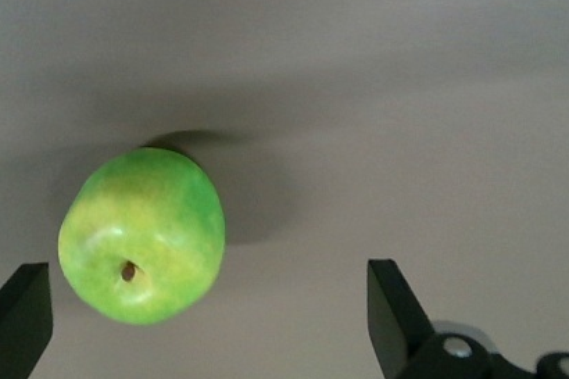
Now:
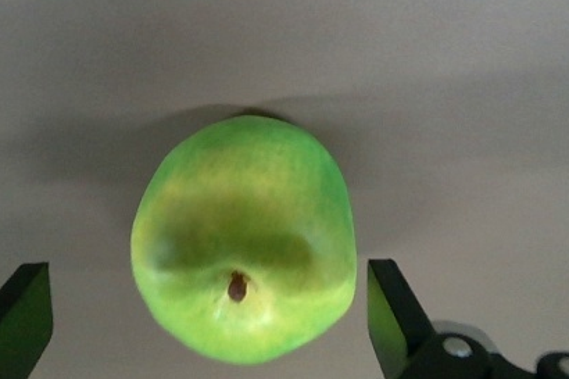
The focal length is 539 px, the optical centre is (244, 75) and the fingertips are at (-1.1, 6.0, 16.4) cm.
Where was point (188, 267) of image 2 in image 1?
[92, 258]
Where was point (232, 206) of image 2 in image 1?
[116, 217]
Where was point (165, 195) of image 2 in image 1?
[76, 210]
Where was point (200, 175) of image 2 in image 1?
[97, 196]
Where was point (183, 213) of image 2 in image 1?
[87, 222]
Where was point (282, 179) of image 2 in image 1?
[151, 197]
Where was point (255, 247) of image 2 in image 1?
[132, 244]
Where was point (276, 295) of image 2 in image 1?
[152, 275]
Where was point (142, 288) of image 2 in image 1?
[65, 274]
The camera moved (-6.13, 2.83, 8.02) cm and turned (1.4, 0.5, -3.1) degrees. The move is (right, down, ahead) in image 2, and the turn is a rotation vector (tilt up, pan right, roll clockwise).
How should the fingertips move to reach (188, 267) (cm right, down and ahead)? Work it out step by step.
Match in image 1: (92, 258)
Lens distortion: small
Without the rotation = (92, 258) rotated by (-1.4, -0.5, 3.1) degrees = (75, 265)
Parallax in x = 75 − 188 = -113 px
Pixels from centre = 75 − 244 = -169 px
Depth = (focal length × move right − pixels from centre × move ahead) / parallax = (539 × (-6.13) − (-169) × 8.02) / (-113) = (-3304.07 − (-1355.38)) / (-113) = -1948.69 / (-113) = 17.2 cm
Right of the camera = (x − centre x) × depth / focal length = (188 − 244) × 17.2 / 539 = -1.8 cm
Down from the camera = (y − centre y) × depth / focal length = (267 − 75) × 17.2 / 539 = 6.1 cm
Offset = (right, down, depth) − fingertips = (-1.8, 6.1, 17.2) − (-1.1, 6.0, 16.4) = (-0.7, 0.1, 0.8) cm
Would closing now pinch that exact spot? maybe
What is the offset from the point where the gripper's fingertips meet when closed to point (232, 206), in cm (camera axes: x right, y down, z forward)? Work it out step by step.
Match in image 1: (116, 217)
Lens distortion: small
Without the rotation = (116, 217) rotated by (-1.4, -0.5, 3.1) degrees = (102, 224)
Parallax in x = 102 − 232 = -130 px
Pixels from centre = 102 − 244 = -142 px
Depth = (focal length × move right − pixels from centre × move ahead) / parallax = (539 × (-6.13) − (-142) × 8.02) / (-130) = (-3304.07 − (-1138.84)) / (-130) = -2165.23 / (-130) = 16.7 cm
Right of the camera = (x − centre x) × depth / focal length = (232 − 244) × 16.7 / 539 = -0.4 cm
Down from the camera = (y − centre y) × depth / focal length = (206 − 75) × 16.7 / 539 = 4.1 cm
Offset = (right, down, depth) − fingertips = (-0.4, 4.1, 16.7) − (-1.1, 6.0, 16.4) = (0.7, -1.9, 0.3) cm
Would closing now pinch that exact spot? no
